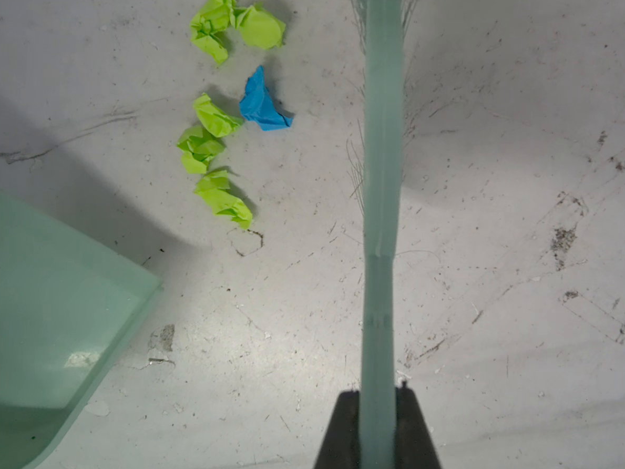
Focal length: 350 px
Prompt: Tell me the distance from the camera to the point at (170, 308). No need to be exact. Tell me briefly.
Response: The point at (170, 308) lies at roughly 271mm from the camera.

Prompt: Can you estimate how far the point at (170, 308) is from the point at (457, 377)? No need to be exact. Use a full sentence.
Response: The actual distance between the point at (457, 377) and the point at (170, 308) is close to 204mm.

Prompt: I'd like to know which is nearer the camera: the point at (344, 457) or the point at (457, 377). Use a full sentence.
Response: Of the point at (344, 457) and the point at (457, 377), the camera is closer to the point at (344, 457).

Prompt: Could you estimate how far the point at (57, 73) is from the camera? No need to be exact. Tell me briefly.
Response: Measured from the camera, the point at (57, 73) is 263mm away.

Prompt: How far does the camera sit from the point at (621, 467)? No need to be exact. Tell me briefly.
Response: From the lens, the point at (621, 467) is about 228mm away.

